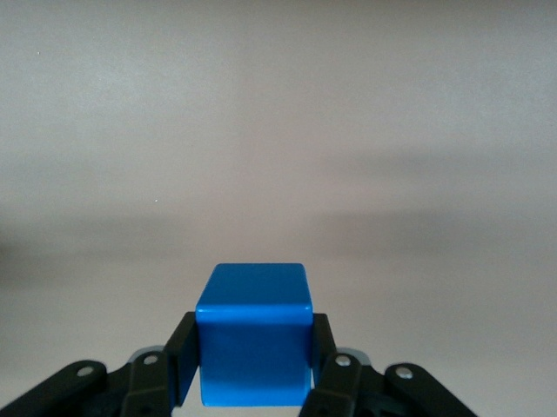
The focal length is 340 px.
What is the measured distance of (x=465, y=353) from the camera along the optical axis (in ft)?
1.655

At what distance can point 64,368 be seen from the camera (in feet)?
0.357

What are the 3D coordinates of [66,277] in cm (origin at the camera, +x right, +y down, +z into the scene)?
(-29.8, 9.4, 46.4)

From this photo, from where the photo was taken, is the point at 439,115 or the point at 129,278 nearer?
the point at 439,115

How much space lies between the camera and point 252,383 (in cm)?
14.4

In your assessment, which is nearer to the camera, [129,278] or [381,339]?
[129,278]

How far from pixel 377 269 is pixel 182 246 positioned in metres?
0.268

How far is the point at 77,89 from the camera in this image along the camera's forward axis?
1.303 ft

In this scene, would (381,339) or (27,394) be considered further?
(381,339)

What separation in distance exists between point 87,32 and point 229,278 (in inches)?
14.73

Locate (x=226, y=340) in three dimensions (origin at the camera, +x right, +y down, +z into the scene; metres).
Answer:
(-0.023, 0.054, 0.140)

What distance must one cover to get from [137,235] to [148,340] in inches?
6.45

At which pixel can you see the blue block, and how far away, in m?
(255, 334), 0.140 m

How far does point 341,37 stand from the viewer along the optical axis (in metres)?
0.384

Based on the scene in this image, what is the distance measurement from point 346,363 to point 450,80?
0.395 metres

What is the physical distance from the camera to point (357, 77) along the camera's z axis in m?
0.396

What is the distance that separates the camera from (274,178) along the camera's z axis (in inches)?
16.86

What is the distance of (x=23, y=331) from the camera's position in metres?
0.487
